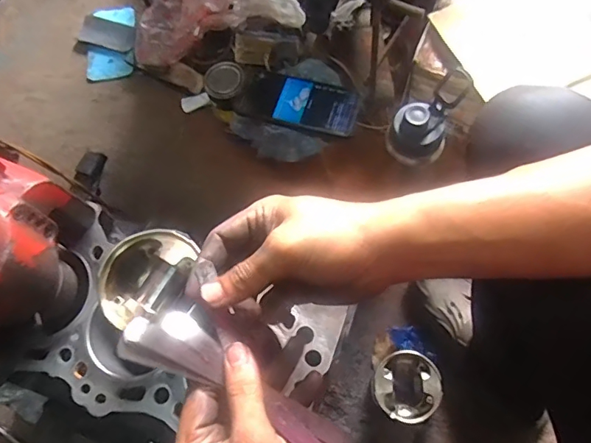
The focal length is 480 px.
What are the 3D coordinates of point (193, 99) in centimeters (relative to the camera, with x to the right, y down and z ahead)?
(-19.9, -23.7, 93.9)

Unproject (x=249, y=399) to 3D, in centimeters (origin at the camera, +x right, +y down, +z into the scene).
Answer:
(-2.6, 10.1, 27.4)

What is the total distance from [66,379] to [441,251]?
0.363 m

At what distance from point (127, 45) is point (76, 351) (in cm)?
74.9

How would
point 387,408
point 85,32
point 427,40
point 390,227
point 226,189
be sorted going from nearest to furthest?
point 390,227 → point 387,408 → point 427,40 → point 226,189 → point 85,32

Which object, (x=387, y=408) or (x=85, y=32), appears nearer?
(x=387, y=408)

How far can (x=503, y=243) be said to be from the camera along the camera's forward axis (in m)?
0.311

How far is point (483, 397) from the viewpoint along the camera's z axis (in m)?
0.699

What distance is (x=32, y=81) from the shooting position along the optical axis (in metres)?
1.014

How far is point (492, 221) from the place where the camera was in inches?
12.13

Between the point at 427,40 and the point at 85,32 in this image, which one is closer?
the point at 427,40

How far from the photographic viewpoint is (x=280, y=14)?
867mm

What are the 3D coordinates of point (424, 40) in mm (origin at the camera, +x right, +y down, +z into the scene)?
(200, -283, 752)

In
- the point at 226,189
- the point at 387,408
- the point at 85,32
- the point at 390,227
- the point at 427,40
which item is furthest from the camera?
the point at 85,32

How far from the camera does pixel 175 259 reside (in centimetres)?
40.5

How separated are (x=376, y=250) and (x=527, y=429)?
1.797 ft

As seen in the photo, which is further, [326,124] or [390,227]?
[326,124]

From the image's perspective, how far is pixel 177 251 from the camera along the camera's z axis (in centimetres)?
40.6

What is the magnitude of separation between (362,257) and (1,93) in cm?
99.6

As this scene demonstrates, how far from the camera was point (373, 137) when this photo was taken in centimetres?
85.0

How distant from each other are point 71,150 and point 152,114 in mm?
172

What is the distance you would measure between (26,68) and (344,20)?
2.251ft

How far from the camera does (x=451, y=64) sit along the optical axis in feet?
2.411
